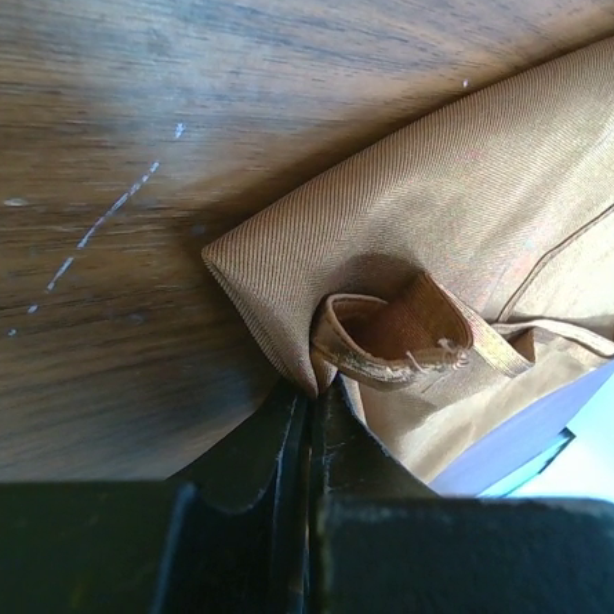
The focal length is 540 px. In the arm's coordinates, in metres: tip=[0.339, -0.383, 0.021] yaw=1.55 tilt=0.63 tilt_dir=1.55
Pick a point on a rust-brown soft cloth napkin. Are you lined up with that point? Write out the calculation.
Rust-brown soft cloth napkin: at (468, 262)
Spot straight below the gripper: (305, 364)
Offset right in the picture: about 0.053 m
Offset up in the picture: about 0.015 m
Picture right, in the arm's axes = (cos(yaw), sin(yaw)) = (cos(1.55), sin(1.55)) = (0.021, 1.000)
Picture up, in the arm's axes = (-sin(yaw), cos(yaw)) = (-1.000, 0.021)
Move = offset right * picture right + offset up * picture up = 0.053 * (0.021, 1.000) + 0.015 * (-1.000, 0.021) = (-0.014, 0.053) m
New position = tip + move = (0.339, -0.383) + (-0.014, 0.053) = (0.325, -0.330) m
Length of the move = sqrt((-0.014)^2 + 0.053^2) = 0.055 m
Lined up (within 0.02 m)? 0.055 >= 0.02, so no
